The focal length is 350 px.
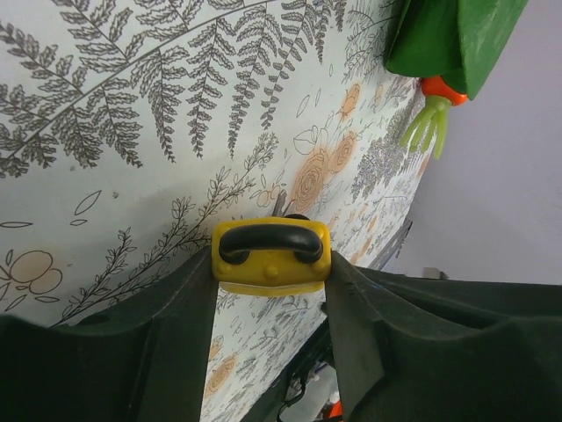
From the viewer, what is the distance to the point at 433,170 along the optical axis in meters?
0.562

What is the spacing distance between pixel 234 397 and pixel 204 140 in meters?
0.231

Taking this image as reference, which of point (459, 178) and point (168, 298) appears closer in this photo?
point (168, 298)

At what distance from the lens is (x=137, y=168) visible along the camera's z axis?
0.106 metres

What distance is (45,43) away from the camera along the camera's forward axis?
0.239ft

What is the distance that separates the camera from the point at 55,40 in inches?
2.91

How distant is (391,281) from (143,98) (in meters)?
0.130

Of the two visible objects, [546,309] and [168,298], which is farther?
[546,309]

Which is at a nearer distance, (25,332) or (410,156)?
(25,332)

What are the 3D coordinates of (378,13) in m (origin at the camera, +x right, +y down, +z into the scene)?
(0.058, -0.111, 0.189)

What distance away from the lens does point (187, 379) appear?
0.309 ft

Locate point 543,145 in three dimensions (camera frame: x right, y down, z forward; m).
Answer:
(0.366, -0.093, 0.462)

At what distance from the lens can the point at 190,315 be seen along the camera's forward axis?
0.096 metres

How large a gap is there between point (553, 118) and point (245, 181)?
487 millimetres

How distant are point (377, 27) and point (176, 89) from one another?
0.470 ft

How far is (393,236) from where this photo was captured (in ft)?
1.902

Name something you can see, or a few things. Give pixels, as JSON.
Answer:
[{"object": "toy carrot", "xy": [441, 88]}]

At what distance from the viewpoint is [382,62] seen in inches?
8.75
